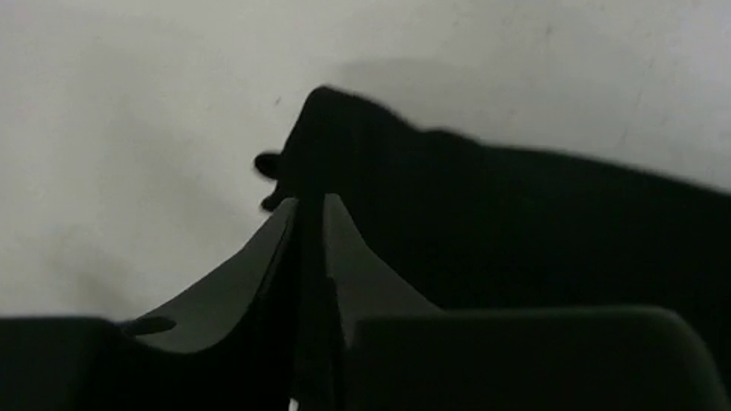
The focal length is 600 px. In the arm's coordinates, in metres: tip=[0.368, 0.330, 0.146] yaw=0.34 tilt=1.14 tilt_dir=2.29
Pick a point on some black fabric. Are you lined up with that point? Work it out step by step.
Black fabric: pixel (485, 225)
Going straight down, the gripper lands at: (495, 207)
Gap right in the picture ≈ -0.004 m
Gap up in the picture ≈ -0.007 m
Picture right, in the arm's axes = (cos(yaw), sin(yaw)) = (cos(0.34), sin(0.34)) = (0.943, 0.333)
Picture up, in the arm's axes = (-sin(yaw), cos(yaw)) = (-0.333, 0.943)
Move = gap right × picture right + gap up × picture up = -0.004 × (0.943, 0.333) + (-0.007) × (-0.333, 0.943) = (-0.001, -0.008) m
Goal = tip + move = (0.368, 0.330) + (-0.001, -0.008) = (0.367, 0.322) m
Length of the move = √((-0.001)² + (-0.008)²) = 0.008 m
Lined up (within 0.02 m)? 0.008 < 0.02, so yes
